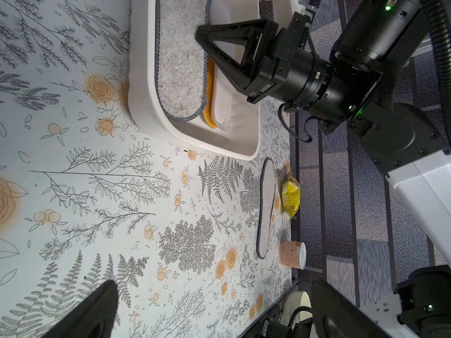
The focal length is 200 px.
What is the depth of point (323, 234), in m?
0.717
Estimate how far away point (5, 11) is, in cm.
16.4
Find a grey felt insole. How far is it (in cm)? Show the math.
Position in the image: (268, 171)
Edge pixels: (263, 258), (269, 158)
Size in pixels = sqrt((269 - 263)^2 + (258 - 158)^2) = 100 px
Real size ≈ 26.1 cm
Depth = focal length * real size / size in pixels = 200 * 26.1 / 100 = 52.2 cm
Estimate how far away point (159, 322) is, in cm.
26.7
